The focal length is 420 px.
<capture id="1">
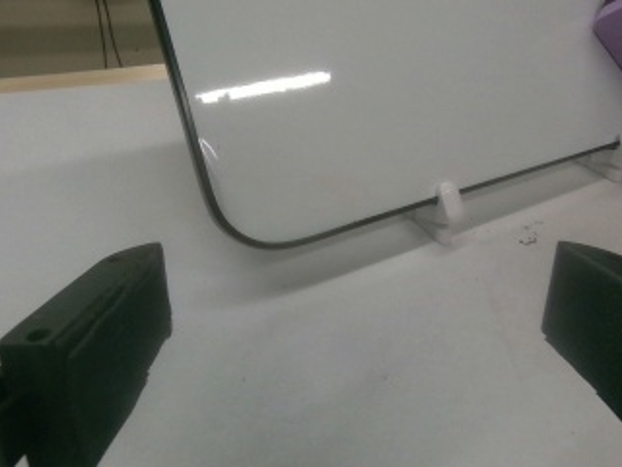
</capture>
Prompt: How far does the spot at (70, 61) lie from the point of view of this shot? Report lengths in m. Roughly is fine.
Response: Roughly 1.19 metres.

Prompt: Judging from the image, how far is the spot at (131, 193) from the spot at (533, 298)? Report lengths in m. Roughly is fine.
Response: Roughly 0.24 metres.

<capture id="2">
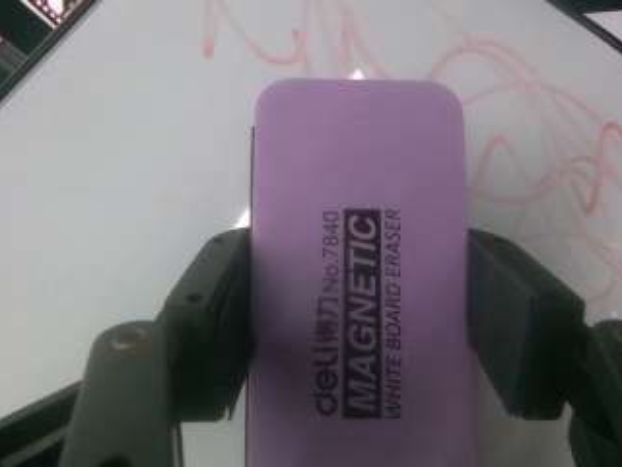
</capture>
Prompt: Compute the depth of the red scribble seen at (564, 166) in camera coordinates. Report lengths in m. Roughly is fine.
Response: Roughly 0.13 metres.

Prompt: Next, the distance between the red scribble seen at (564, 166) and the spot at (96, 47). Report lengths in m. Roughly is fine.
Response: Roughly 0.15 metres.

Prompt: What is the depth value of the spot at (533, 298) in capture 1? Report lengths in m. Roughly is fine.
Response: Roughly 0.22 metres.

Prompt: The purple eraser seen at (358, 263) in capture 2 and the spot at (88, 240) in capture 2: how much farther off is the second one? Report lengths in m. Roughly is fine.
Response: Roughly 0.04 metres.

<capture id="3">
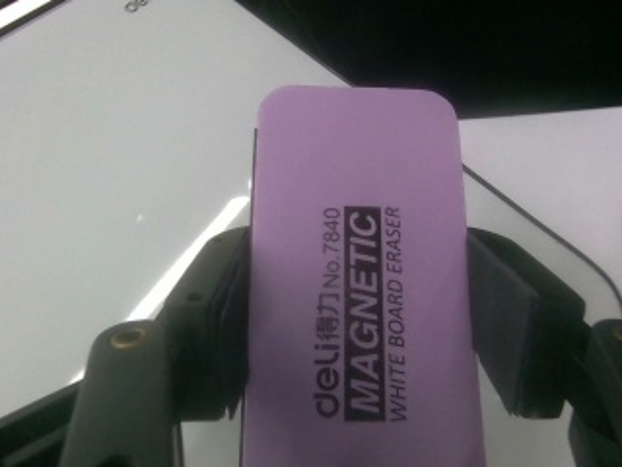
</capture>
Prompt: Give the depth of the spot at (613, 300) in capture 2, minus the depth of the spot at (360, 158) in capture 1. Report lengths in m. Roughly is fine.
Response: -0.09 metres.

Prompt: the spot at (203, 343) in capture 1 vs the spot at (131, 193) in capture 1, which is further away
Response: The spot at (131, 193) in capture 1.

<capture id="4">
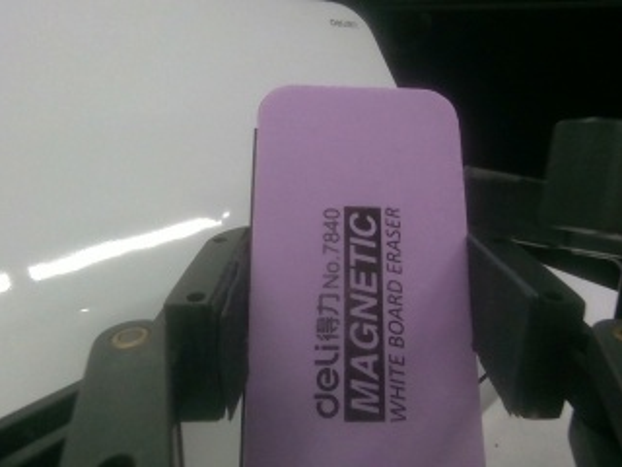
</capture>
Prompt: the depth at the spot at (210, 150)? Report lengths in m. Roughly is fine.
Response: Roughly 0.23 metres.

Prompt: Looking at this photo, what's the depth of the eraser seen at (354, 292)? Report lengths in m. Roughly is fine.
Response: Roughly 0.09 metres.

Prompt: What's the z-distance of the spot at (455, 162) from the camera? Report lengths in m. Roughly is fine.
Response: Roughly 0.09 metres.

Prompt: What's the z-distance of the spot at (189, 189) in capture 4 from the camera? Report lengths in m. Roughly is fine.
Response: Roughly 0.22 metres.

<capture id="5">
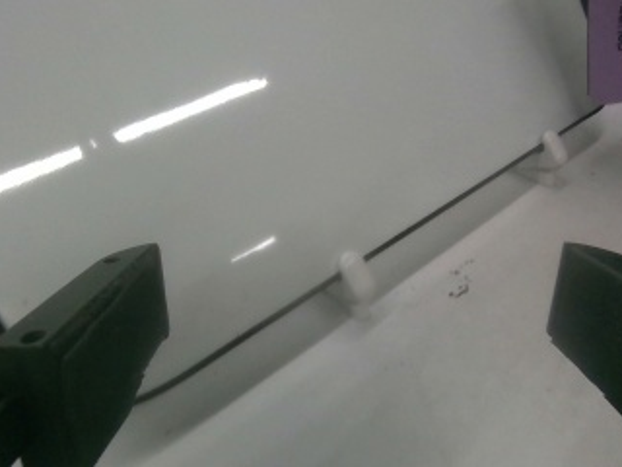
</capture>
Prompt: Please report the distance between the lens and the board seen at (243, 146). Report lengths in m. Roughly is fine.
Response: Roughly 0.18 metres.

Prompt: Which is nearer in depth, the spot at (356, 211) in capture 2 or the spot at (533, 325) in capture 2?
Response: The spot at (533, 325) in capture 2.

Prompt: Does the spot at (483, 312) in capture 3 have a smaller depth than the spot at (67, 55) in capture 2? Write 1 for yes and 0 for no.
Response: 1

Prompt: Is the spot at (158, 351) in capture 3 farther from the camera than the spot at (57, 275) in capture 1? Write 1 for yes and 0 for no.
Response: 0

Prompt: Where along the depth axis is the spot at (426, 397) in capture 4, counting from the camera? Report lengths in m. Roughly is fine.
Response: Roughly 0.08 metres.

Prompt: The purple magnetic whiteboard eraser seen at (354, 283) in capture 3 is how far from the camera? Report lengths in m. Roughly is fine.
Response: Roughly 0.09 metres.

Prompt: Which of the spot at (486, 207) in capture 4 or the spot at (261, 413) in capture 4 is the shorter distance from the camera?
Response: The spot at (261, 413) in capture 4.

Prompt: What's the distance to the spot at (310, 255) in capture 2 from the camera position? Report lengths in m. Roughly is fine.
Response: Roughly 0.09 metres.

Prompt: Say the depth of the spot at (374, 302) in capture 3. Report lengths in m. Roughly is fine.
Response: Roughly 0.09 metres.

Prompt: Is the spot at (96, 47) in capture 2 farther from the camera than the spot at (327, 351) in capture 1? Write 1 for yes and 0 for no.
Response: 0

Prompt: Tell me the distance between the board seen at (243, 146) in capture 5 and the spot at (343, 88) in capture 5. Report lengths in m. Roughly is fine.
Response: Roughly 0.06 metres.

